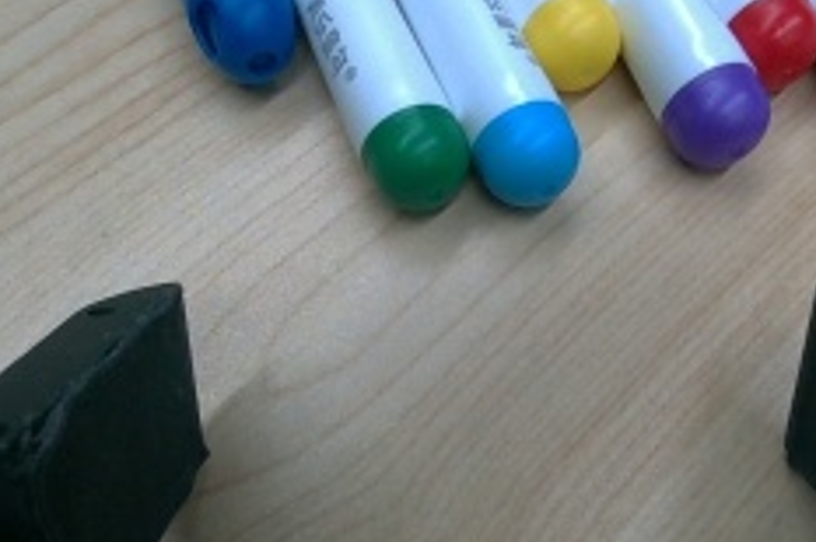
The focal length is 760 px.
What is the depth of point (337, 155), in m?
0.12
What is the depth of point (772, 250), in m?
0.11
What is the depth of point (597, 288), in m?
0.11
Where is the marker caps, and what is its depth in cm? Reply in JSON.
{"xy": [530, 148], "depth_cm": 10.6}
